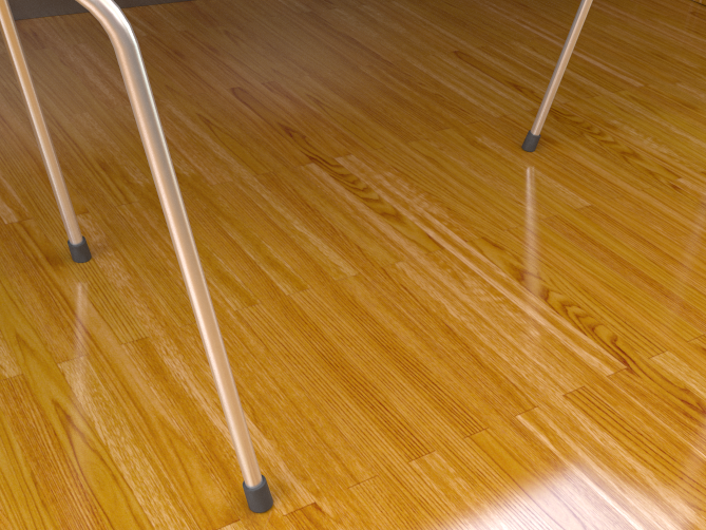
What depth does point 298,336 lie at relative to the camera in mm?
822

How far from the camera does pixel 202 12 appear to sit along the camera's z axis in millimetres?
1519

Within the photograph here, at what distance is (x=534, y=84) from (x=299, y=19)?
16.0 inches

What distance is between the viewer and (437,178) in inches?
42.9

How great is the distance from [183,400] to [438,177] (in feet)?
1.53

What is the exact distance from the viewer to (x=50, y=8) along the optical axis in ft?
4.75

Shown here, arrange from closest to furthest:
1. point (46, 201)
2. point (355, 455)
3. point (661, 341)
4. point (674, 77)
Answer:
point (355, 455) < point (661, 341) < point (46, 201) < point (674, 77)

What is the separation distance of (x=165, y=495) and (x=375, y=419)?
0.57 ft

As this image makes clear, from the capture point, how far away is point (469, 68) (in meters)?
1.39

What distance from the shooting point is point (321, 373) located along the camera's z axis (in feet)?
2.56

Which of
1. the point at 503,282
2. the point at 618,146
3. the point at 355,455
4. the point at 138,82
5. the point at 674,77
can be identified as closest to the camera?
the point at 138,82

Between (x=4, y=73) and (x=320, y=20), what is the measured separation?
0.50m

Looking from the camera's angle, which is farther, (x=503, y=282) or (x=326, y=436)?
(x=503, y=282)

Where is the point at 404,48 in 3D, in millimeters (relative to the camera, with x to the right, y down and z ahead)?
(80, -330, 1446)

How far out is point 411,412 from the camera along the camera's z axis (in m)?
0.75

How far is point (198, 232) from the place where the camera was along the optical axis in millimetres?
959

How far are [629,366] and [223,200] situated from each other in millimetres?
463

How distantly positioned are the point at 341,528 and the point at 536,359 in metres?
0.26

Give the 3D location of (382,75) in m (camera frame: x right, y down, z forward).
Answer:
(0.04, -0.27, 1.35)

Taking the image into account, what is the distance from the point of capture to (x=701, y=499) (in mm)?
679

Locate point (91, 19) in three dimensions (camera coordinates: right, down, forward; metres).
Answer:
(-0.39, -0.37, 1.46)

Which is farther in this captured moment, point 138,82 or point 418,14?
point 418,14

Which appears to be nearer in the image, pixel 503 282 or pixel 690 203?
pixel 503 282
